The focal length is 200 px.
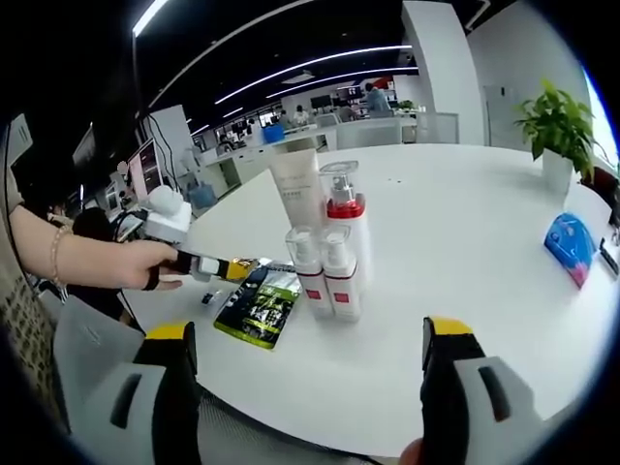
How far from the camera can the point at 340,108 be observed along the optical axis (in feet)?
12.256

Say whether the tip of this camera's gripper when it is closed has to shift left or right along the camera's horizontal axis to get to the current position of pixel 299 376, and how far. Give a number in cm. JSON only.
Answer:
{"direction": "left", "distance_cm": 2.0}

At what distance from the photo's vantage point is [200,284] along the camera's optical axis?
1.181 feet

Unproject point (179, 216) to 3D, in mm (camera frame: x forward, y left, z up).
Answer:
(244, 180, 21)

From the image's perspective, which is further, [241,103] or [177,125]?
[241,103]

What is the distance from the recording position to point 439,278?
23.3cm

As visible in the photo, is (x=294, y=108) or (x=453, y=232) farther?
(x=294, y=108)

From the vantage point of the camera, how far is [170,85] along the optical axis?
8.256ft

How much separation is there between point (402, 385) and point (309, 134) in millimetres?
2808

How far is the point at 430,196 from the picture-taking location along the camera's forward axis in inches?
16.46

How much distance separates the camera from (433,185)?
459 millimetres

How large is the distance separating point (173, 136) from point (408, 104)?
17.646 ft

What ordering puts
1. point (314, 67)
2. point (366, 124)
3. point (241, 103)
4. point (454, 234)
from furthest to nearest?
1. point (241, 103)
2. point (314, 67)
3. point (366, 124)
4. point (454, 234)

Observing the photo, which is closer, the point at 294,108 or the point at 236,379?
the point at 236,379

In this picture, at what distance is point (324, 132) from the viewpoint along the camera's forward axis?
2.322 m

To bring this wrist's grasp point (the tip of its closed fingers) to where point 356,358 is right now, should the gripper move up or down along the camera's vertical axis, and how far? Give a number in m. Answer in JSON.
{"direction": "down", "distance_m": 0.079}

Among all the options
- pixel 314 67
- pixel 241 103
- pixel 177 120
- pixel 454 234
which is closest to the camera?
pixel 454 234

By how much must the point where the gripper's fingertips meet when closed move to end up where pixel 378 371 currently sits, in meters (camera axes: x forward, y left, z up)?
(0.034, -0.059, -0.085)

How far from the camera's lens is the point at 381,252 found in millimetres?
314

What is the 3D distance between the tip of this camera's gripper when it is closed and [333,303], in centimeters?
8.5

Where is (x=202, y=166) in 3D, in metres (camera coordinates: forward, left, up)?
(3.261, 1.939, 1.208)

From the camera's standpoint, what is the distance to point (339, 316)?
221mm

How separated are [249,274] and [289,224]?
169 millimetres

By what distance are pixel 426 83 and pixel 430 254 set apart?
264.3 centimetres

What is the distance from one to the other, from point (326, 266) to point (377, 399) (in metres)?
0.144

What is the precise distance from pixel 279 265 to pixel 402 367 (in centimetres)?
25.4

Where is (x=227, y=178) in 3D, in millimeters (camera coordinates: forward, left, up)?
(3583, 1547, 1011)
